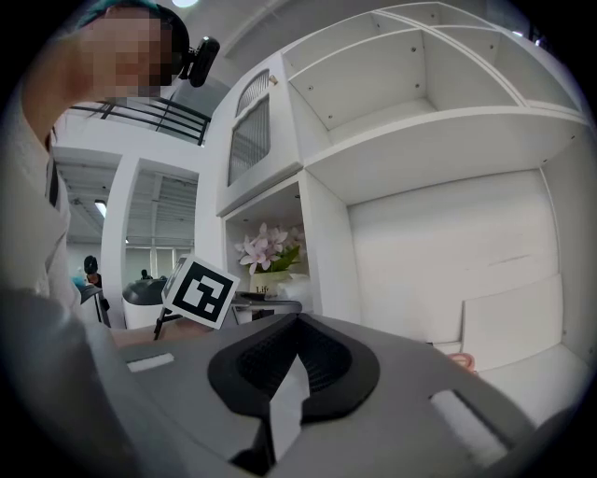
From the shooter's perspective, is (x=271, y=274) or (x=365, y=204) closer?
(x=271, y=274)

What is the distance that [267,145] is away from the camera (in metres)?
0.260

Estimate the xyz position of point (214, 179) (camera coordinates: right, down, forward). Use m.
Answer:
(-0.741, -0.529, 1.068)

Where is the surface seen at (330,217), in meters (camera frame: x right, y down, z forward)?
(0.062, -0.045, 0.269)

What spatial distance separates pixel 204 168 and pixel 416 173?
183.1cm

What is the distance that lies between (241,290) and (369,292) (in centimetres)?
35.9

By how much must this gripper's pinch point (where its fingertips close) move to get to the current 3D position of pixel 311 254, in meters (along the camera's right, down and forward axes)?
(0.024, -0.033, 0.095)

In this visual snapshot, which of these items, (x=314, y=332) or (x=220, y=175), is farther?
(x=220, y=175)

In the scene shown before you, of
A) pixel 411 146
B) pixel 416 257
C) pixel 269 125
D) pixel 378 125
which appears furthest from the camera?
pixel 378 125

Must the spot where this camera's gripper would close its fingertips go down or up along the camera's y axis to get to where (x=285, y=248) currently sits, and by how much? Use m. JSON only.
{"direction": "up", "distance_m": 0.032}

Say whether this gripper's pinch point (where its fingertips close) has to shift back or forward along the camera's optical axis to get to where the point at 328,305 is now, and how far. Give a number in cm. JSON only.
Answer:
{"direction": "forward", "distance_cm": 9.5}

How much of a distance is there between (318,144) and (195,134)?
254.4cm

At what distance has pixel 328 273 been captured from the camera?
21.9 centimetres

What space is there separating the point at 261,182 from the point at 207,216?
1.110m

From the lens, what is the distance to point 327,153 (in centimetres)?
19.1

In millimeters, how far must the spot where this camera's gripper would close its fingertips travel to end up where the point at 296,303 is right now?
132

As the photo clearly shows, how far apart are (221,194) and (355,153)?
35.2 centimetres

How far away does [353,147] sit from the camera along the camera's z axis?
0.171 metres

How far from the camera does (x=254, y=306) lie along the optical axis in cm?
16.9

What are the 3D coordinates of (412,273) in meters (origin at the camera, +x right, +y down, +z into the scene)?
(0.290, 0.084, 0.299)

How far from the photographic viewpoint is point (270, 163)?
240 millimetres

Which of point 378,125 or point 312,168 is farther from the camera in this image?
point 378,125

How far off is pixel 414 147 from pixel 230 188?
0.391 metres

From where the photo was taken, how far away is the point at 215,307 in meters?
0.131

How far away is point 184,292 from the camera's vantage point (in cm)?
11.5

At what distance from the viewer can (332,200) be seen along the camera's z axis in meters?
0.299

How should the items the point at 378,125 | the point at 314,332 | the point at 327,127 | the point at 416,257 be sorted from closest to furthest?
the point at 314,332 → the point at 416,257 → the point at 378,125 → the point at 327,127
